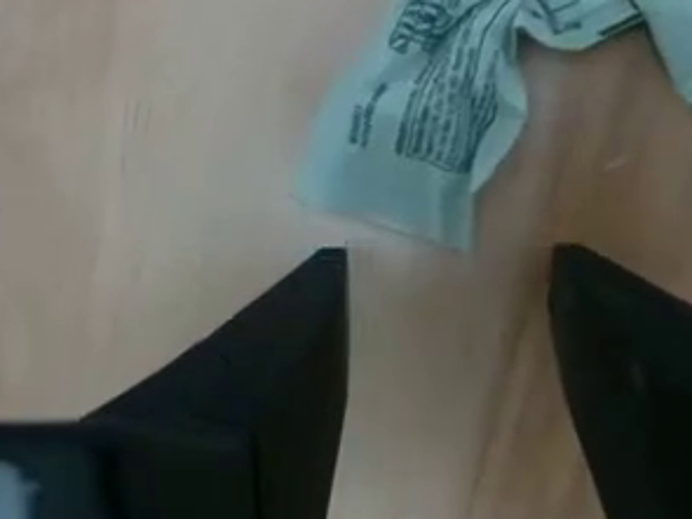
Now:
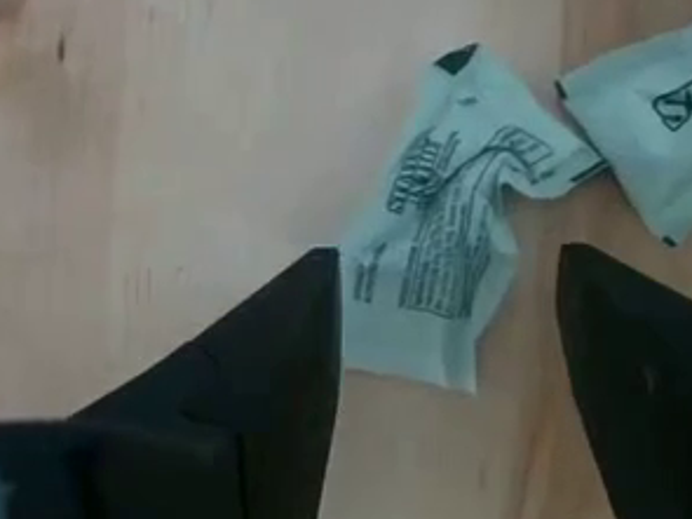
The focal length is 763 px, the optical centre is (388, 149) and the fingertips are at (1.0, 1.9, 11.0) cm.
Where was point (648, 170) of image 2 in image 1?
[687, 28]
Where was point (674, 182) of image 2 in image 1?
out of view
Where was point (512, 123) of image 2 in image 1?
out of view
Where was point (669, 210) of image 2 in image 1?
out of view
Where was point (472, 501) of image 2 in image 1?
[459, 373]
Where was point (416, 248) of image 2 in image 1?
[417, 91]
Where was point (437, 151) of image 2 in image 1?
out of view
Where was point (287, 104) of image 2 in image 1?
out of view
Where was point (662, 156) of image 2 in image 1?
out of view
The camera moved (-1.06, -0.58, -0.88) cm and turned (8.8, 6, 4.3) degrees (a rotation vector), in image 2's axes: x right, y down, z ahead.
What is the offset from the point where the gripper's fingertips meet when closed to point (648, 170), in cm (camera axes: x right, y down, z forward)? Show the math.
In image 1: (687, 28)
Lens distortion: small
Corrected for the turn = (687, 28) rotated by (-8.8, -6, -4.3) degrees = (590, 130)
Disparity in x = 590 − 648 = -58 px
Pixels from centre = 590 − 388 = 202 px
Depth = (focal length × move right − pixels from centre × move ahead) / disparity = (763 × (-1.06) − 202 × (-0.88)) / (-58) = (-808.78 − (-177.76)) / (-58) = -631.02 / (-58) = 10.9 cm
Right of the camera = (x − centre x) × depth / focal length = (648 − 388) × 10.9 / 763 = 3.7 cm
Down from the camera = (y − centre y) × depth / focal length = (170 − 149) × 10.9 / 763 = 0.3 cm
From the fingertips = (right, down, depth) − fingertips = (3.7, 0.3, 10.9) − (1.0, 1.9, 11.0) = (2.7, -1.6, -0.1) cm
Between the fingers? maybe
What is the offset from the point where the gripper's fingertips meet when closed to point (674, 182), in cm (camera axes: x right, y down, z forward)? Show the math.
In image 1: out of view, so can't triangulate
Depth by eye ≈ 10.8 cm
Right of the camera = (x − centre x) × depth / focal length = (674 − 388) × 10.8 / 763 = 4.0 cm
Down from the camera = (y − centre y) × depth / focal length = (182 − 149) × 10.8 / 763 = 0.5 cm
From the fingertips = (right, down, depth) − fingertips = (4.0, 0.5, 10.8) − (1.0, 1.9, 11.0) = (3.0, -1.4, -0.2) cm
Between the fingers? maybe
